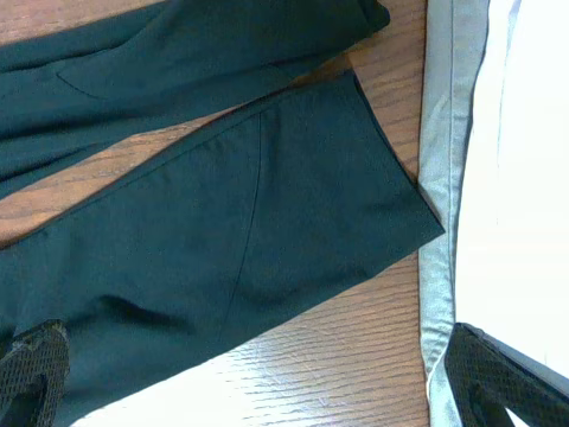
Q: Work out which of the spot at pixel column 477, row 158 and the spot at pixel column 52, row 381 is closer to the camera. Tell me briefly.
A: The spot at pixel column 52, row 381, it seems.
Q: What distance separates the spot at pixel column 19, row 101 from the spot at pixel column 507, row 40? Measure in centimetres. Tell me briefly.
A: About 31.4 centimetres apart.
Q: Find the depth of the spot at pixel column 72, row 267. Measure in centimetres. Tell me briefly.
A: 25.0 centimetres from the camera.
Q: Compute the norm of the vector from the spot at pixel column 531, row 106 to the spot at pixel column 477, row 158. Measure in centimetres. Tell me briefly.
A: Close to 4.4 centimetres.
